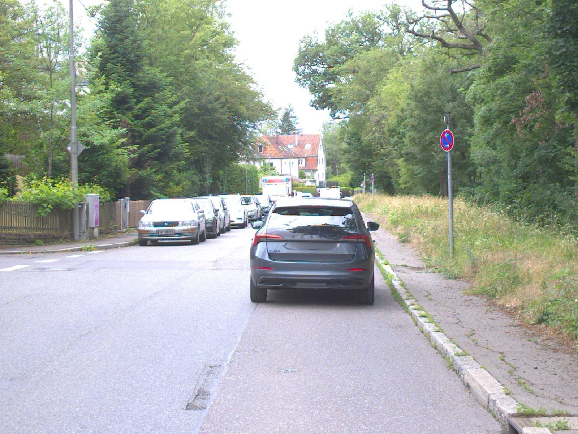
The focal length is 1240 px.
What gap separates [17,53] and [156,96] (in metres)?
16.2

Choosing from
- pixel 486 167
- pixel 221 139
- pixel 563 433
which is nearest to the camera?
pixel 563 433

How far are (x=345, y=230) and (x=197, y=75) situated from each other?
49.1 metres

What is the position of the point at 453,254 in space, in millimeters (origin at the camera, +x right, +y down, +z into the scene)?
(3399, 769, 25526)

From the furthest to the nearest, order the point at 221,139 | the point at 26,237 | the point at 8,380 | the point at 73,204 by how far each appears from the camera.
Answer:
the point at 221,139 → the point at 73,204 → the point at 26,237 → the point at 8,380

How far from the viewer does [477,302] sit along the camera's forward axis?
55.8 ft

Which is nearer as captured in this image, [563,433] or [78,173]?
[563,433]

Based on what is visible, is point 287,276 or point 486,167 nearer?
point 287,276

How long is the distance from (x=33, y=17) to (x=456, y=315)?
24644mm

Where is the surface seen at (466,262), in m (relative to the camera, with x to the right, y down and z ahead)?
(3.22, 0.81, 22.39)

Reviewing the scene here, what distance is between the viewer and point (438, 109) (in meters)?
63.1

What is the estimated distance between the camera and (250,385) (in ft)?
33.0

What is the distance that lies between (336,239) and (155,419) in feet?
25.7

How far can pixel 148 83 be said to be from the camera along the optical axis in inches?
2051

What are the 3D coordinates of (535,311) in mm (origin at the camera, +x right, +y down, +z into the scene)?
(2992, 1145, 14982)

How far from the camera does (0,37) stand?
36.8 metres

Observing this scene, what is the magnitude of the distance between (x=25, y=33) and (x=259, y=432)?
31236mm

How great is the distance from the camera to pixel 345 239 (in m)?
15.9

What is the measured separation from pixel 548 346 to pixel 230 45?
63.6 m

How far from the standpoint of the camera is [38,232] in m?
33.0

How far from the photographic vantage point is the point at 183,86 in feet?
210

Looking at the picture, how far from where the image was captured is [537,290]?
14.8m
